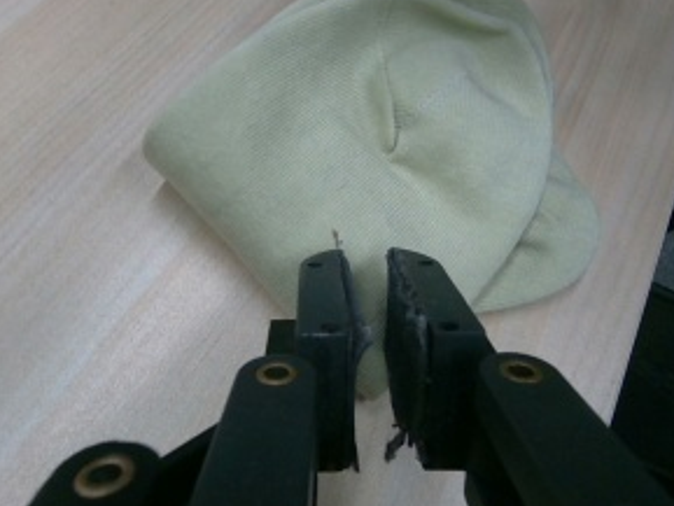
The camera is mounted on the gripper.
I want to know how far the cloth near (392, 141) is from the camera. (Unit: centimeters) Maybe 11.7 cm.
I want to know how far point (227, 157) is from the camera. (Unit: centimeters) Maybe 10.4 cm.
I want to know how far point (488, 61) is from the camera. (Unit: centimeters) Maybe 13.3 cm.
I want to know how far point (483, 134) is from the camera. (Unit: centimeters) Maybe 12.1 cm.
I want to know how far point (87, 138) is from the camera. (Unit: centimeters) Maybe 13.1 cm.
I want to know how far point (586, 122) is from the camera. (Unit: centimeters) Maybe 15.5 cm.
